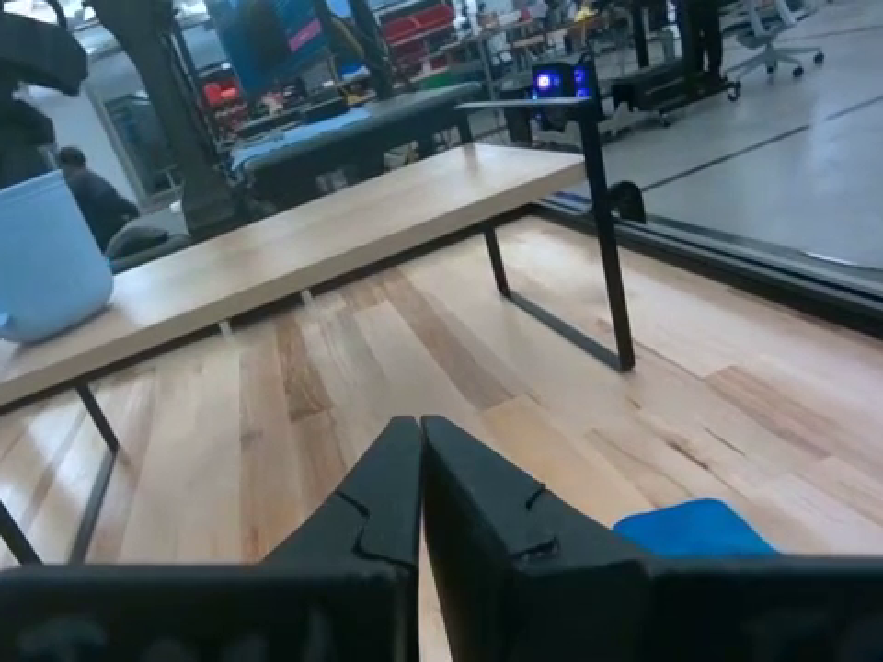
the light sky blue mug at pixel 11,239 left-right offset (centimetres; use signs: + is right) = -21.0
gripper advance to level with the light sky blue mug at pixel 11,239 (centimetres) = 24.0
